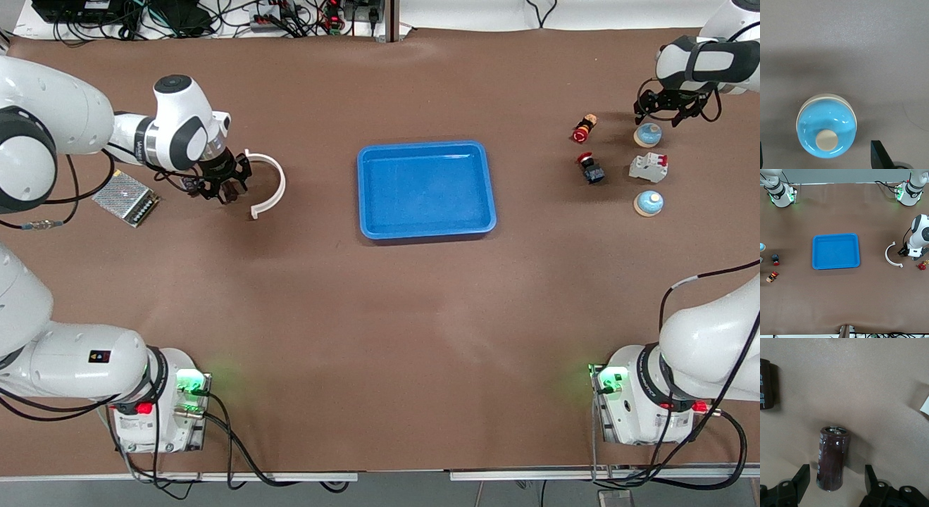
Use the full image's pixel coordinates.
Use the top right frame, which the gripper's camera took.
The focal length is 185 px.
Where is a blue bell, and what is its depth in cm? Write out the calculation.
Pixel: (827, 126)
Edges: (826, 93), (826, 158)
Size in pixels = 158 - 93 = 65 px
Real size ≈ 6.3 cm
Distance = focal length × real size / size in pixels = 185 × 6.3 / 65 = 17.9 cm
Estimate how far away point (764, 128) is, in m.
0.20
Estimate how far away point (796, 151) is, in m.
0.21
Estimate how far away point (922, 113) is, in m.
0.20
